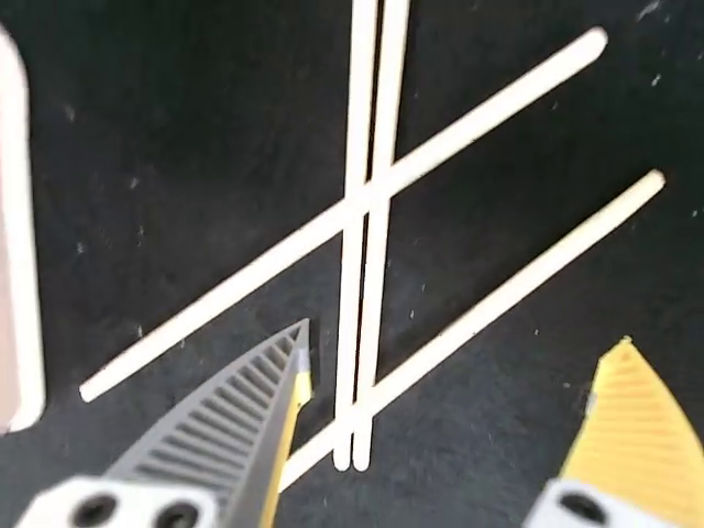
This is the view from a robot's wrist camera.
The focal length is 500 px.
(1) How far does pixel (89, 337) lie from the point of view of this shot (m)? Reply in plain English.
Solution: Depth: 0.167 meters.
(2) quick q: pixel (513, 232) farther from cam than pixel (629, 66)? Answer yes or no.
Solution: yes
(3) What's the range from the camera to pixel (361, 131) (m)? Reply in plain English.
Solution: 0.129 meters or so.
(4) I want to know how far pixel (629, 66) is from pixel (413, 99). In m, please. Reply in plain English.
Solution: Looks like 0.051 meters.
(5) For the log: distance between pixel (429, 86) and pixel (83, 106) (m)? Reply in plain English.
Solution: About 0.093 meters apart.
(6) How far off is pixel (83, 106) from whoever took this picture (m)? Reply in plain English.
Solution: Roughly 0.135 meters.
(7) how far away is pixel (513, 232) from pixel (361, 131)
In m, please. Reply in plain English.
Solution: The distance is about 0.050 meters.
